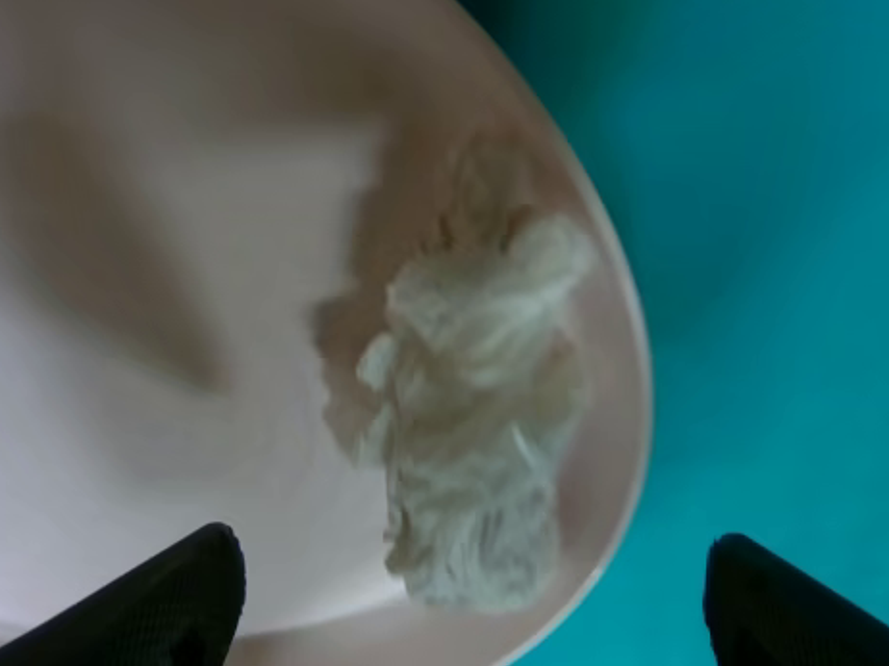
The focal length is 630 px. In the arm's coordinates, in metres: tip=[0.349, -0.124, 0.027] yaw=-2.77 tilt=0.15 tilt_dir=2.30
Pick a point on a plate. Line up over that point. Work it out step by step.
Plate: at (156, 160)
Where the gripper would land: (470, 552)
Error right in the image: about -0.041 m
Error up in the image: about 0.054 m
Image right, in the arm's axes = (cos(yaw), sin(yaw)) = (cos(-2.77), sin(-2.77)) = (-0.932, -0.363)
Image up, in the arm's axes = (-sin(yaw), cos(yaw)) = (0.363, -0.932)
Move = error right * image right + error up * image up = -0.041 * (-0.932, -0.363) + 0.054 * (0.363, -0.932) = (0.058, -0.035) m
Goal = tip + move = (0.349, -0.124) + (0.058, -0.035) = (0.407, -0.159) m
Length of the move = sqrt(0.058^2 + (-0.035)^2) = 0.068 m
Lined up before the move (within 0.02 m)? 0.068 >= 0.02, so no
